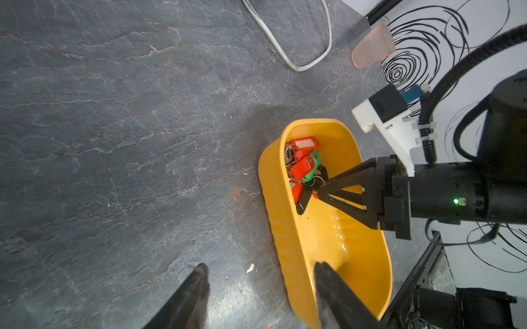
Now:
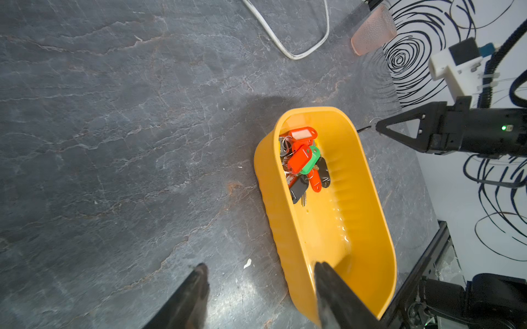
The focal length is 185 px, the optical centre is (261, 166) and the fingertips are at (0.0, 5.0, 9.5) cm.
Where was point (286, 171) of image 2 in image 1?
[289, 177]
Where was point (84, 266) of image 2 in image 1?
[96, 267]
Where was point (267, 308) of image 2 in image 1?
[268, 313]
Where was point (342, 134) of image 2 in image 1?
[343, 144]
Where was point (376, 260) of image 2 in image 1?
[372, 268]
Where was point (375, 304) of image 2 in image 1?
[373, 307]
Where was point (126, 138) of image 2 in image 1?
[138, 143]
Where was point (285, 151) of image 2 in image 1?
[288, 158]
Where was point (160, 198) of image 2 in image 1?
[169, 202]
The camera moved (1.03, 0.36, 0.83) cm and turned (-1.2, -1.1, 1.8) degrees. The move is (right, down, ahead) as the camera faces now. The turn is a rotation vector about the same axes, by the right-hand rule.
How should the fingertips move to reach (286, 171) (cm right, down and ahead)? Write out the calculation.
In image 1: (289, 177)
Lens distortion: small
Corrected for the turn = (289, 177) rotated by (1.2, 1.1, -1.8) degrees = (293, 172)
Disparity in x = 293 - 286 = 7 px, too small to triangulate
Depth by eye ≈ 25.3 cm
Right of the camera = (x - centre x) × depth / focal length = (286 - 261) × 25.3 / 185 = 3.4 cm
Down from the camera = (y - centre y) × depth / focal length = (171 - 166) × 25.3 / 185 = 0.7 cm
Offset = (right, down, depth) - fingertips = (3.4, 0.7, 25.3) - (0.0, 5.0, 9.5) = (3.4, -4.3, 15.8) cm
Is that point where the fingertips would close? no
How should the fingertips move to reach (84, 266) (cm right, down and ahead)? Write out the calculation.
In image 1: (96, 267)
Lens distortion: small
Corrected for the turn = (96, 267) rotated by (1.2, 1.1, -1.8) degrees = (107, 265)
Disparity in x = 107 - 84 = 23 px
Pixels from centre = 107 - 261 = -154 px
Depth = (focal length × move right - pixels from centre × move ahead) / disparity = (185 × 1.03 - (-154) × 0.83) / 23 = (190.55 - (-127.82)) / 23 = 318.37 / 23 = 13.8 cm
Right of the camera ≈ -13.3 cm
Down from the camera ≈ 7.0 cm
Offset = (right, down, depth) - fingertips = (-13.3, 7.0, 13.8) - (0.0, 5.0, 9.5) = (-13.3, 2.0, 4.3) cm
Is that point where the fingertips would close? no
